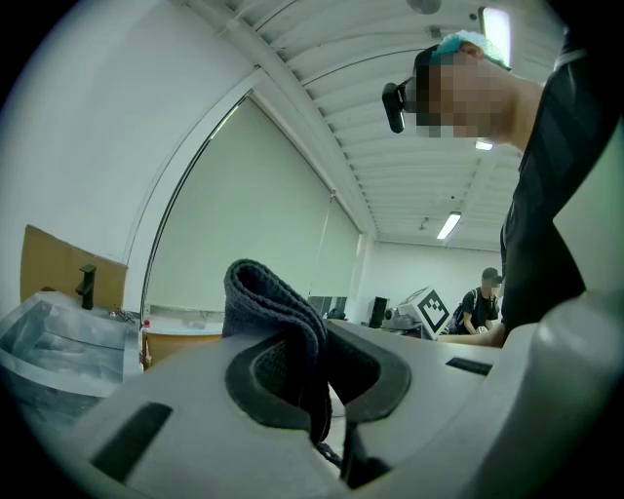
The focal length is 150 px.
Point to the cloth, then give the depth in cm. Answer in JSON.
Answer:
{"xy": [278, 322], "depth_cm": 7.9}

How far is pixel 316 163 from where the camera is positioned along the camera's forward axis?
5.951ft

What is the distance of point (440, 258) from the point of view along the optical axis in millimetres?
3174

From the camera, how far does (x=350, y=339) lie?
0.248ft

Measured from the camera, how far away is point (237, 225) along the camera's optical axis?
1.120m

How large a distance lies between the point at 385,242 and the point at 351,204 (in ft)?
6.601

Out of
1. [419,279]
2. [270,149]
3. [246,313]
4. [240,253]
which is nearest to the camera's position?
[246,313]

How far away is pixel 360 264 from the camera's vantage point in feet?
11.485

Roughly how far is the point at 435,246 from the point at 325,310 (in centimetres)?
343.5

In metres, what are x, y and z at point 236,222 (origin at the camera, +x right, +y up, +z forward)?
(-0.609, 0.194, 1.108)

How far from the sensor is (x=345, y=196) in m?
2.502

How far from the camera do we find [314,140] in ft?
5.152

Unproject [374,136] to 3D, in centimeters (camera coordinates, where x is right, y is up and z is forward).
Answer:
(79.9, 139.3, 153.0)

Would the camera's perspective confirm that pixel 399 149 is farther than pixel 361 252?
No

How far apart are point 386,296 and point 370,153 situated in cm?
331.9

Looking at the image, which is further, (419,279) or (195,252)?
(419,279)

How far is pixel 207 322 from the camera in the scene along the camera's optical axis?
1223mm

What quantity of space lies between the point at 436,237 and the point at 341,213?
9.263 ft
